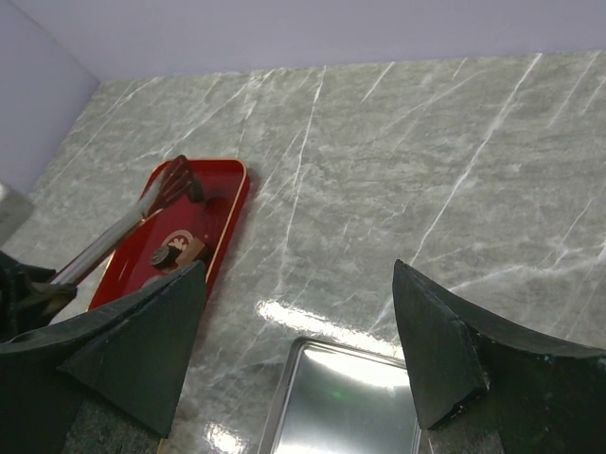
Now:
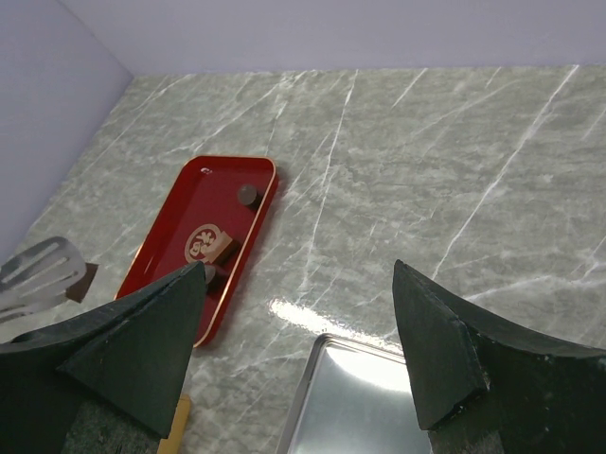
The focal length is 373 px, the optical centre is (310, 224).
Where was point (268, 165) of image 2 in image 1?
[239, 167]
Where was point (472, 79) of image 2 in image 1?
[439, 72]
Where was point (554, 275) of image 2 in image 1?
[526, 265]
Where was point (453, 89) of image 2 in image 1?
[420, 82]
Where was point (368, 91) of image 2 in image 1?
[337, 87]
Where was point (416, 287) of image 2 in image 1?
on the gripper
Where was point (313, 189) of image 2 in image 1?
[285, 189]
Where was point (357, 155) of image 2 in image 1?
[328, 153]
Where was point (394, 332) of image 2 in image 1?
[370, 331]
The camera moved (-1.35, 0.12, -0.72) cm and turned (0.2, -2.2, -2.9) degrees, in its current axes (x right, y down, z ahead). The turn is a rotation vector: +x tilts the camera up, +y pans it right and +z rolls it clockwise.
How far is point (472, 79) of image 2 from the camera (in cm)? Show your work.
Same point in image 1: (439, 72)
Lens distortion: small
Without the rotation = (439, 72) rotated by (-0.2, 2.2, 2.9) degrees = (463, 78)
Parallax in x = 463 - 472 = -9 px, too small to triangulate
Depth ≈ 40.3 cm
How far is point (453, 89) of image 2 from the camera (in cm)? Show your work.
Same point in image 1: (420, 82)
Lens distortion: small
Without the rotation = (420, 82) rotated by (-0.2, 2.2, 2.9) degrees = (443, 88)
Parallax in x = 443 - 453 = -10 px
Pixels from centre = 443 - 310 = 133 px
Depth = (focal length × move right - pixels from centre × move ahead) / parallax = (373 × (-1.35) - 133 × (-0.72)) / (-10) = (-503.55 - (-95.76)) / (-10) = -407.79 / (-10) = 40.8 cm
